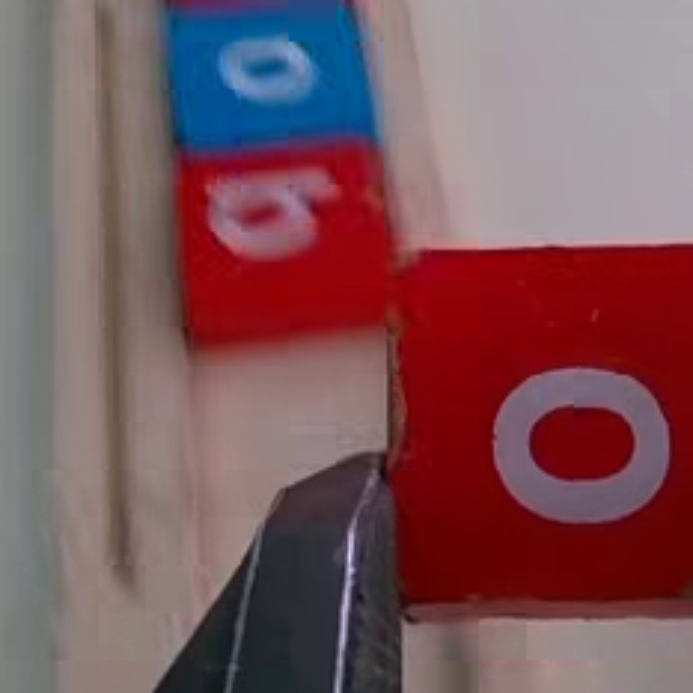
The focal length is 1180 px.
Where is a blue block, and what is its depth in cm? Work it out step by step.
Position in the image: (263, 66)
Edge pixels: (171, 79), (364, 65)
Apparent span = sqrt((364 - 171)**2 + (79 - 65)**2) = 194 px
True span ~ 3.1 cm
Distance = focal length * true span / apparent span = 1180 * 3.1 / 194 = 18.9 cm
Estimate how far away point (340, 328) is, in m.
0.173
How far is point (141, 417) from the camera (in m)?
0.168
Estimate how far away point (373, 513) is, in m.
0.089
